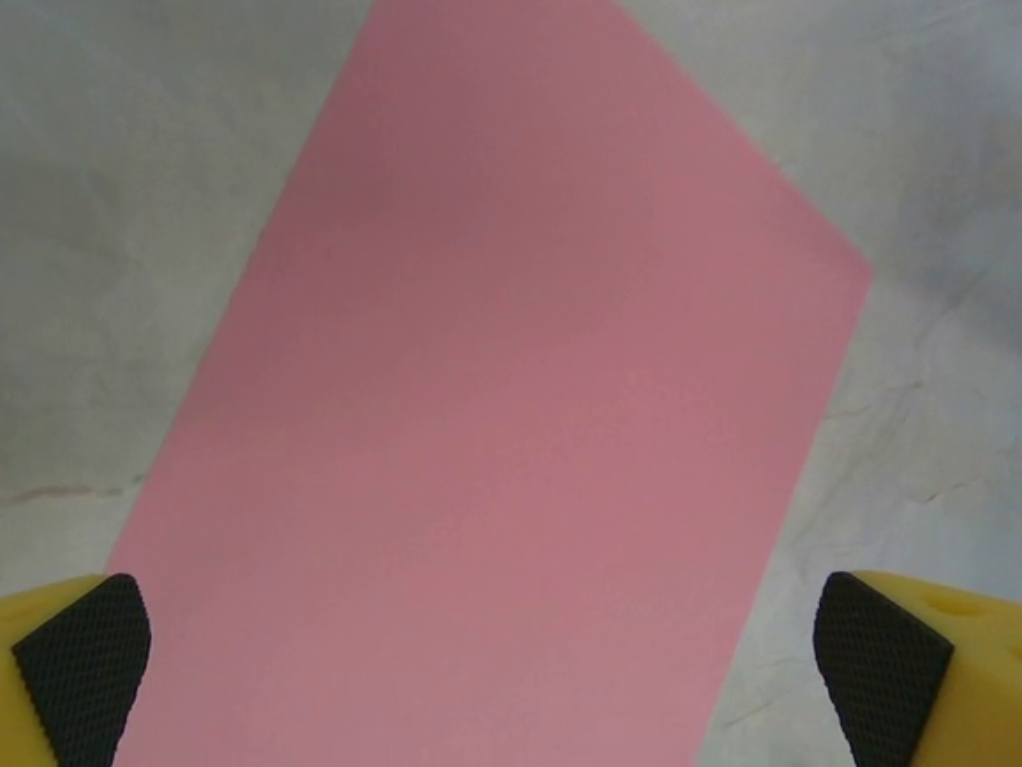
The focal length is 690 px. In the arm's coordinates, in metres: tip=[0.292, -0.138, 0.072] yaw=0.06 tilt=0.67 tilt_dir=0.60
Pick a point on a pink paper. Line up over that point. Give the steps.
Pink paper: at (460, 510)
Where the gripper would land: (322, 496)
Offset right in the picture ≈ 0.032 m
Offset up in the picture ≈ -0.010 m
Picture right, in the arm's axes = (cos(yaw), sin(yaw)) = (cos(0.06), sin(0.06)) = (0.998, 0.060)
Picture up, in the arm's axes = (-sin(yaw), cos(yaw)) = (-0.060, 0.998)
Move = offset right · picture right + offset up · picture up = 0.032 · (0.998, 0.060) + (-0.010) · (-0.060, 0.998) = (0.033, -0.008) m
Goal = tip + move = (0.292, -0.138) + (0.033, -0.008) = (0.325, -0.146) m
Length of the move = √(0.033² + (-0.008)²) = 0.034 m
Lined up to begin with (within 0.02 m)? 0.034 ≥ 0.02, so no
